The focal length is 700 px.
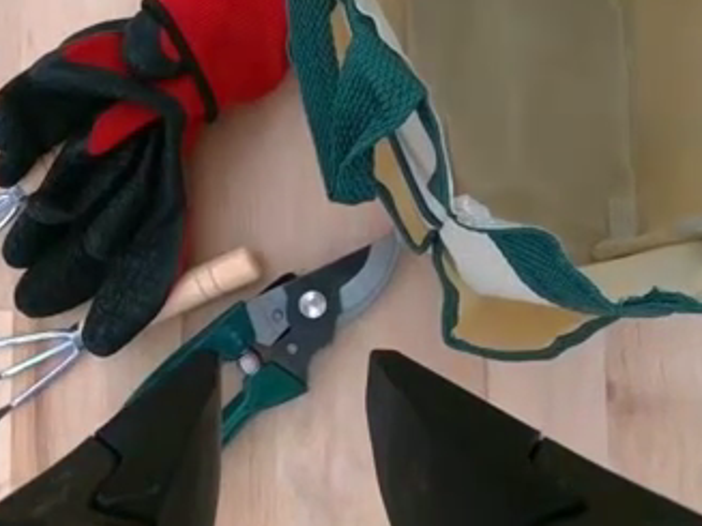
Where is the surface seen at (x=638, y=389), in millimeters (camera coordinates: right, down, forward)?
(116, 52, 309)

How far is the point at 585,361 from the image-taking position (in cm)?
31.2

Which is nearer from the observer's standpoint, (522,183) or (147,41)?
(147,41)

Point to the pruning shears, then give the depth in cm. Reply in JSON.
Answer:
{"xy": [284, 329], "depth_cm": 31.2}

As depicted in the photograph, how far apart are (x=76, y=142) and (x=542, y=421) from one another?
0.764 feet

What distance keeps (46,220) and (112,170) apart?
3.7cm

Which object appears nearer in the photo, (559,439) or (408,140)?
(408,140)

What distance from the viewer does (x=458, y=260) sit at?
19.8cm

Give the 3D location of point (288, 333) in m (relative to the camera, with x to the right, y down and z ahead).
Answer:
(-0.029, 0.032, 0.312)

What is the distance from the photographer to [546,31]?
12.41 inches

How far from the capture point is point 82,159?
0.948 ft

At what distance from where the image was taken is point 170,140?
284 millimetres

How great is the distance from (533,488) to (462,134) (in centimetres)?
26.2

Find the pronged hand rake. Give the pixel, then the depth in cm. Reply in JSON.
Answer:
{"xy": [48, 340], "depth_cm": 33.4}

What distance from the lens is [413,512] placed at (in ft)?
0.290

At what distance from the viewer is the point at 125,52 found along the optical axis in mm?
274

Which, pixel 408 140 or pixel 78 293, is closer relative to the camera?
pixel 408 140

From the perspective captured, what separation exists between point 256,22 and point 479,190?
0.391 feet

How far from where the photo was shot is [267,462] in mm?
320
